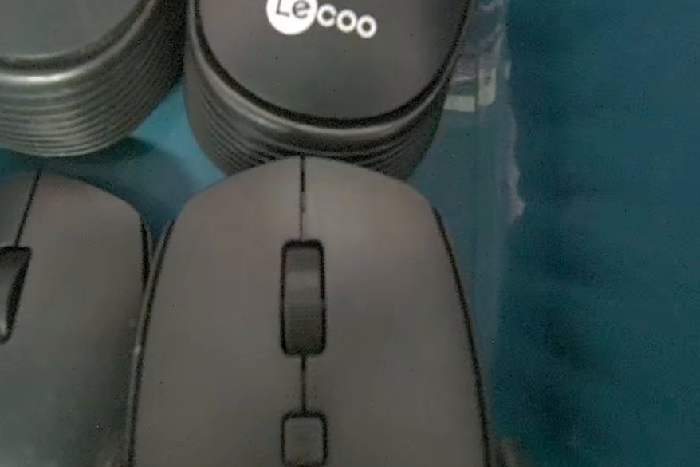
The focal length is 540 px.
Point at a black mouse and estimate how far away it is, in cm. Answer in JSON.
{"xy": [336, 298], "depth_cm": 9.3}
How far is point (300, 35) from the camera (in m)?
0.108
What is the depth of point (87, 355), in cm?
10.6
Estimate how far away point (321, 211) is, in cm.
10.2
